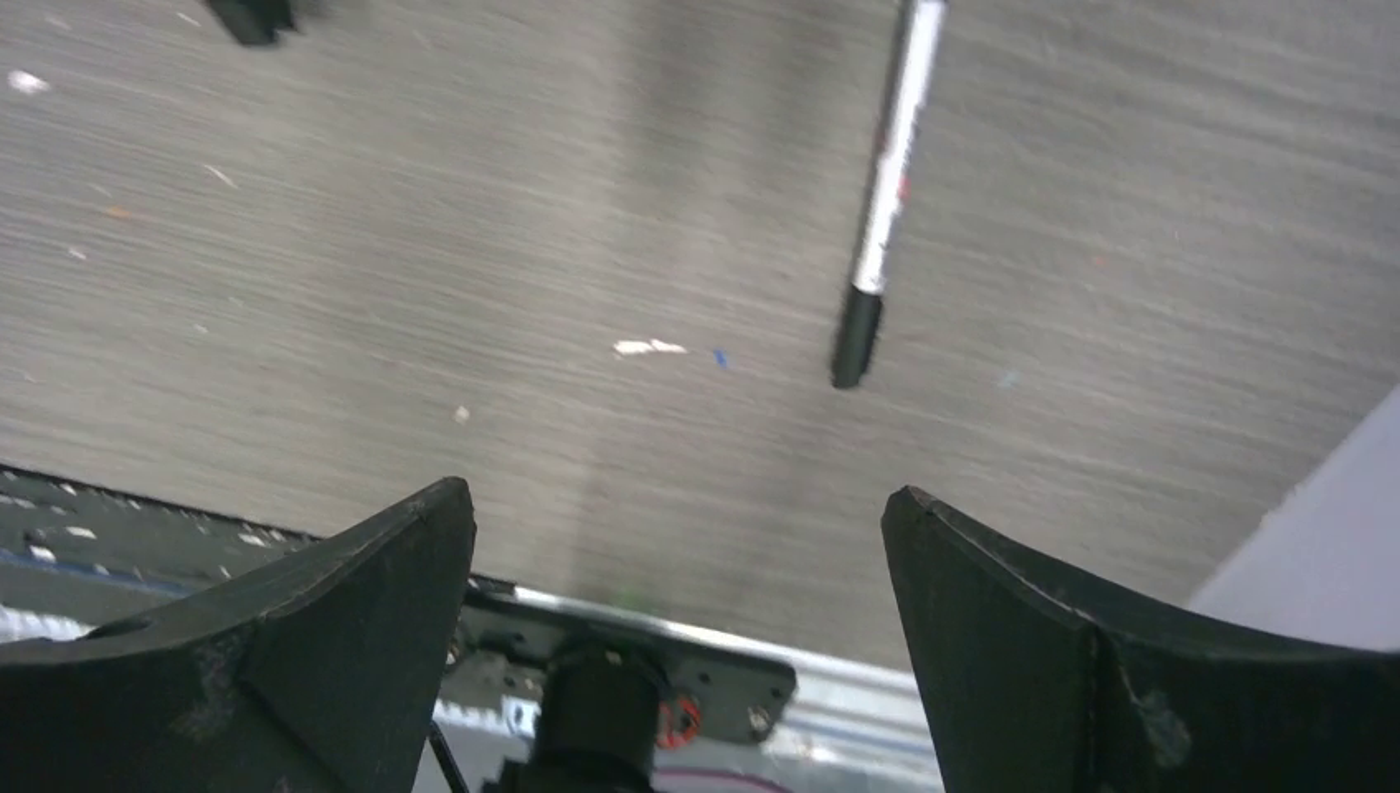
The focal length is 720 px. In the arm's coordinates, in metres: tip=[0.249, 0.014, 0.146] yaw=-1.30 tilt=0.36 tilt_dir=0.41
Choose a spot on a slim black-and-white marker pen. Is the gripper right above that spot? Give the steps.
Slim black-and-white marker pen: pixel (882, 199)
Where the gripper would land: (700, 275)
Error right in the image: about 0.063 m
Error up in the image: about 0.031 m
Image right, in the arm's axes = (cos(yaw), sin(yaw)) = (cos(-1.30), sin(-1.30)) = (0.267, -0.964)
Image up, in the arm's axes = (-sin(yaw), cos(yaw)) = (0.964, 0.267)
Move = error right * image right + error up * image up = 0.063 * (0.267, -0.964) + 0.031 * (0.964, 0.267) = (0.047, -0.052) m
Target = tip + move = (0.249, 0.014) + (0.047, -0.052) = (0.296, -0.038) m
Length of the move = sqrt(0.047^2 + (-0.052)^2) = 0.070 m
Lined up (within 0.02 m)? 0.070 >= 0.02, so no
